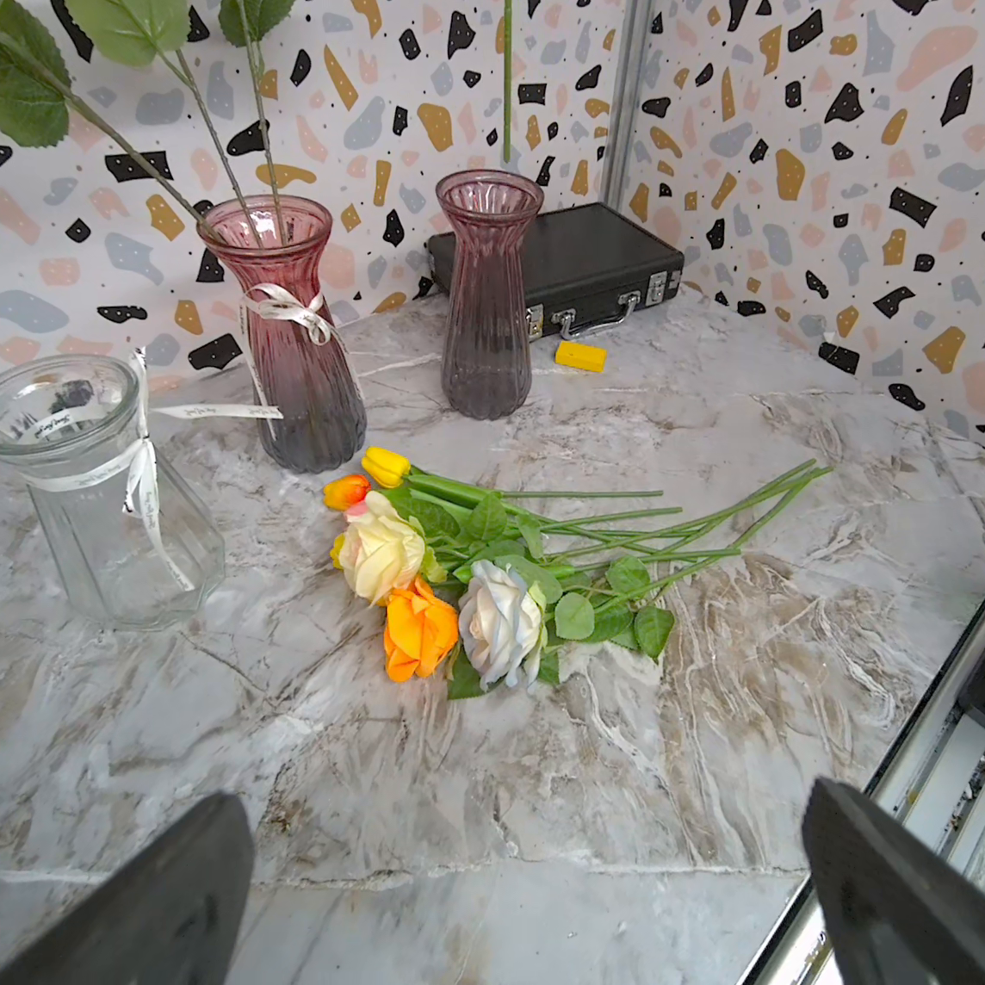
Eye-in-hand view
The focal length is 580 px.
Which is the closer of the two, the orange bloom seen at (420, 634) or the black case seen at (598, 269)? the orange bloom
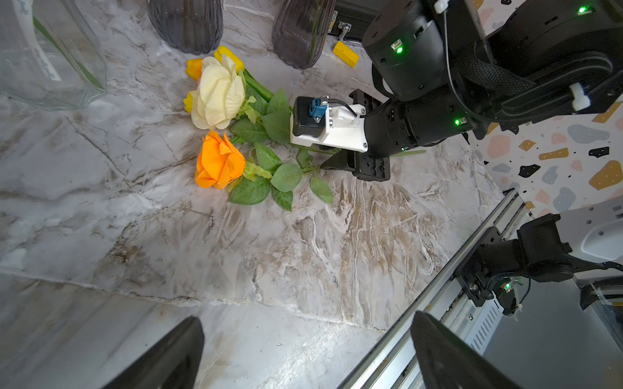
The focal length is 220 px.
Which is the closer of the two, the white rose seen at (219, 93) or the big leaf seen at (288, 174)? the white rose
